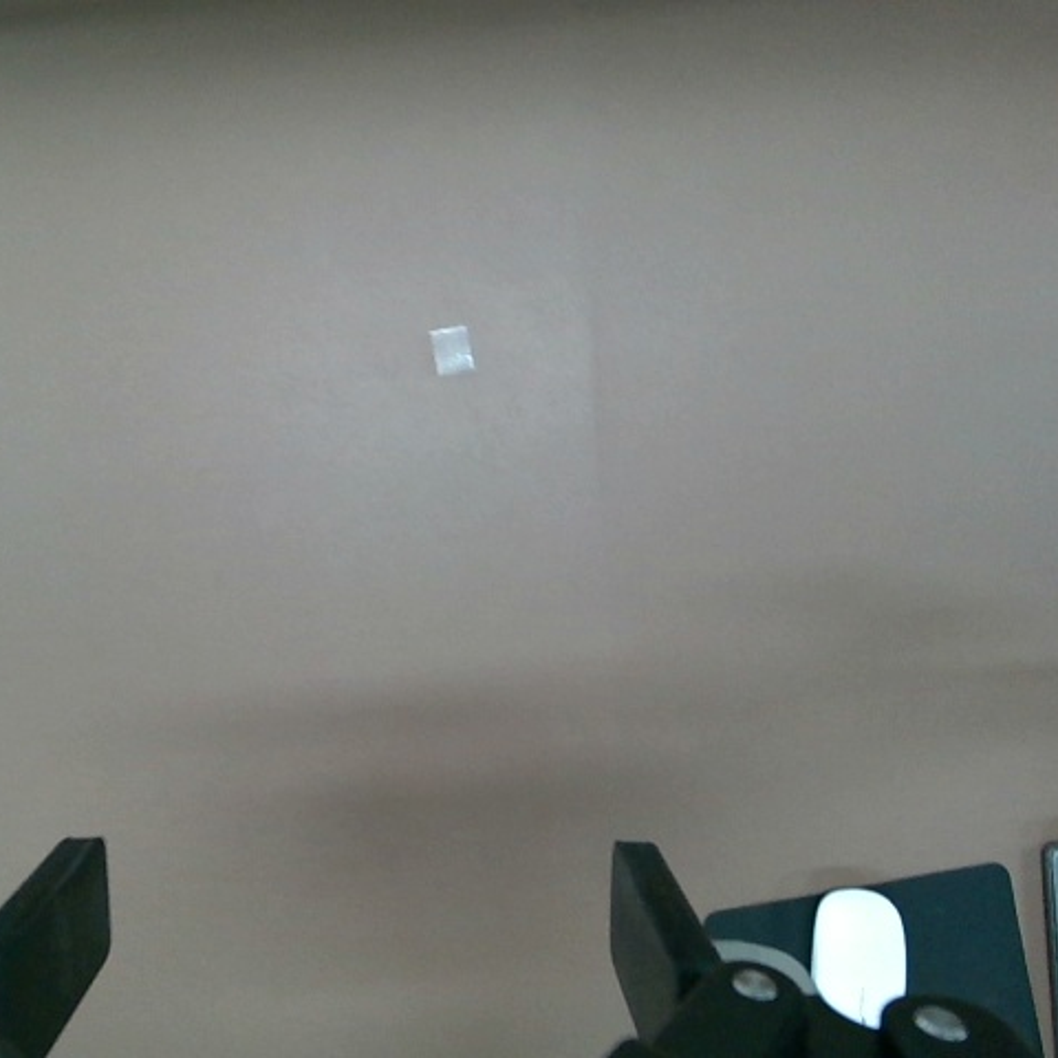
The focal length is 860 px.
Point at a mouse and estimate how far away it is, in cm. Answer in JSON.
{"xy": [860, 942], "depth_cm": 54.9}
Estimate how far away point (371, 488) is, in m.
0.57
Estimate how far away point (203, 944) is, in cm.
60.0
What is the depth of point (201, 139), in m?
0.56
